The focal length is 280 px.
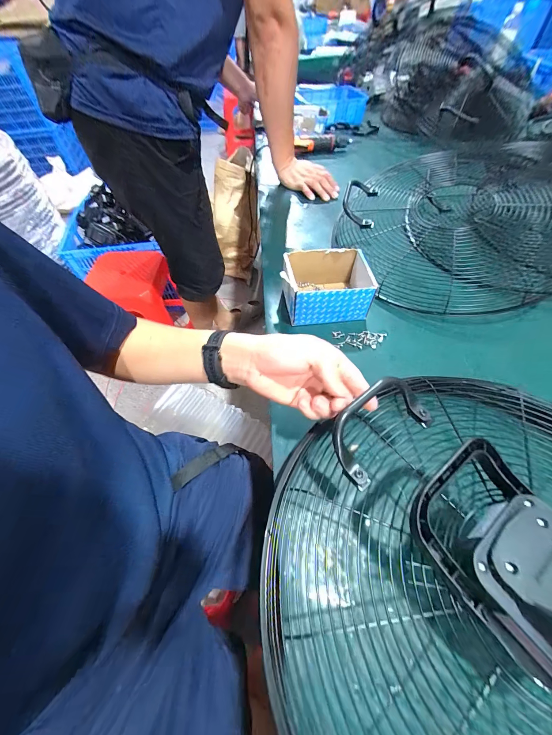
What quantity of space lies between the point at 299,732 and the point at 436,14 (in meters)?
1.370

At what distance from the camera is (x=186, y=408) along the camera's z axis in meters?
0.667

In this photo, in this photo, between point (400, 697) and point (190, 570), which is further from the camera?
point (190, 570)

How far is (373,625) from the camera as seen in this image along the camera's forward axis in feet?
0.866

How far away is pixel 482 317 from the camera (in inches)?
18.06

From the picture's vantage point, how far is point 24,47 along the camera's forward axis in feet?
1.649

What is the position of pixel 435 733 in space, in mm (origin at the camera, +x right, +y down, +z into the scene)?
(129, 296, 223)

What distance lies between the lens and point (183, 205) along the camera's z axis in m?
0.687

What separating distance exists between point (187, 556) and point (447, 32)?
4.598ft

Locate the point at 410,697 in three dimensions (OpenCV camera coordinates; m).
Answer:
(0.115, 0.284, 0.236)

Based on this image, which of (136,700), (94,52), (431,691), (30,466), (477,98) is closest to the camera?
(30,466)

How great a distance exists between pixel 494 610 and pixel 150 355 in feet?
1.271

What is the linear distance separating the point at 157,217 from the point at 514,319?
0.800 m

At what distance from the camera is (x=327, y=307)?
438 mm

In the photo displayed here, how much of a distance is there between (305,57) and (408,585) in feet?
8.068

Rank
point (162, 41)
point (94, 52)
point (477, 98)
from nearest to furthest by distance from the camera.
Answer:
point (94, 52), point (162, 41), point (477, 98)

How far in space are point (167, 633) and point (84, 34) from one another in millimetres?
935

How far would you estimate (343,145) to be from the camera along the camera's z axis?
83.2 centimetres

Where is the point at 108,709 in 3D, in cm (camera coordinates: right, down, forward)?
(-19.5, 40.0, 32.2)

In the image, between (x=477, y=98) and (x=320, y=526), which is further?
(x=477, y=98)

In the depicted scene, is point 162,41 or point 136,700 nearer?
point 136,700

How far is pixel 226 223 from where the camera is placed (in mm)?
1485

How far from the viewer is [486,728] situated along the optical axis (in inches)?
8.65
